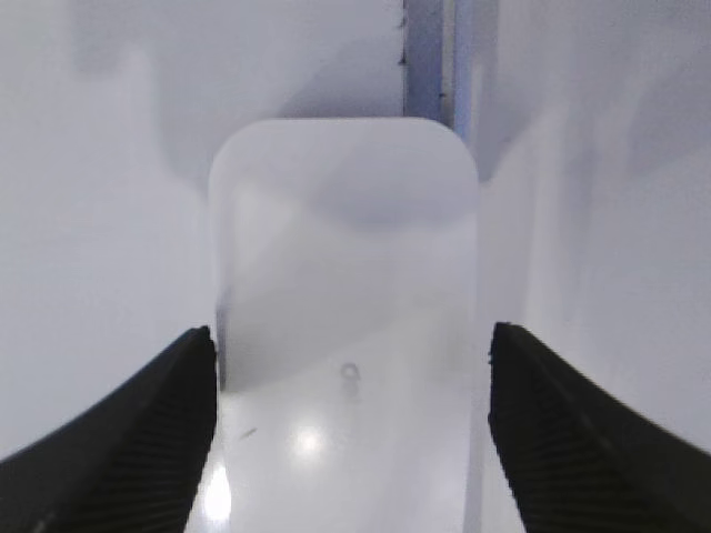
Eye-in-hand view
In the tool frame, the eraser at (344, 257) is offset from the fingertips by 0.1 cm left, 1.8 cm up and 1.7 cm forward.
